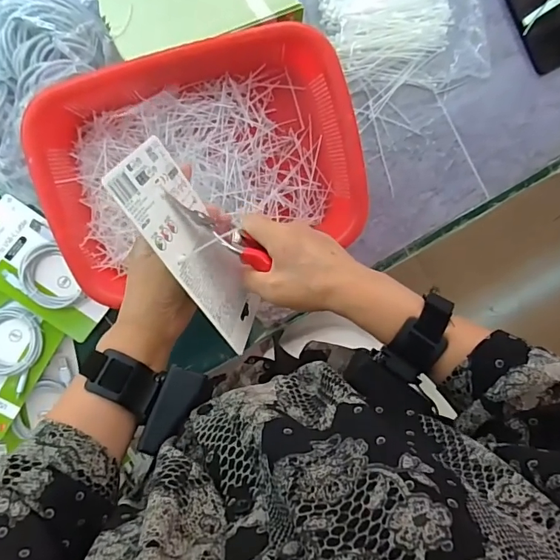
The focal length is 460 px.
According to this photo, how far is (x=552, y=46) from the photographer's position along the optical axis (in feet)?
1.846

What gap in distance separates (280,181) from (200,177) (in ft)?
0.313

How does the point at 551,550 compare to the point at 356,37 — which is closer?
the point at 551,550

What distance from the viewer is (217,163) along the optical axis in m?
0.546

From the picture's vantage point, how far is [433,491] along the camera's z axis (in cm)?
21.9

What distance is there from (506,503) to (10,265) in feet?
1.850

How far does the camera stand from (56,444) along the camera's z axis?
0.326m

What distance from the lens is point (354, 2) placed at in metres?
0.535

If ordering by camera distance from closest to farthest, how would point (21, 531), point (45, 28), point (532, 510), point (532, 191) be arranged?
point (532, 510), point (21, 531), point (45, 28), point (532, 191)

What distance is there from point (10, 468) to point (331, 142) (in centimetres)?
45.3

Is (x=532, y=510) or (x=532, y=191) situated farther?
(x=532, y=191)

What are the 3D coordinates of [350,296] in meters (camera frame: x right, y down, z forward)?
(0.057, 0.013, 0.373)

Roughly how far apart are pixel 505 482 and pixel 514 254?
6.277 feet

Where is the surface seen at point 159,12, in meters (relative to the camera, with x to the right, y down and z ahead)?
(-0.118, -0.263, 0.456)

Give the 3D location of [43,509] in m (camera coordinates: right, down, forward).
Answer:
(-0.151, 0.147, 0.297)

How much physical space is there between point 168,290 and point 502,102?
1.568 feet

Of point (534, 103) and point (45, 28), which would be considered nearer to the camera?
point (45, 28)

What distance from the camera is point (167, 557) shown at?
0.774ft

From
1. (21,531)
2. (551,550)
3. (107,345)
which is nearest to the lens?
(551,550)

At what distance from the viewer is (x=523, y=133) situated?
0.588 m

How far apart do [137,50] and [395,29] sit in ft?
0.966

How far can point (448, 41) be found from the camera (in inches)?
21.69

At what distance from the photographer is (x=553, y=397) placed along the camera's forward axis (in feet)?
1.040
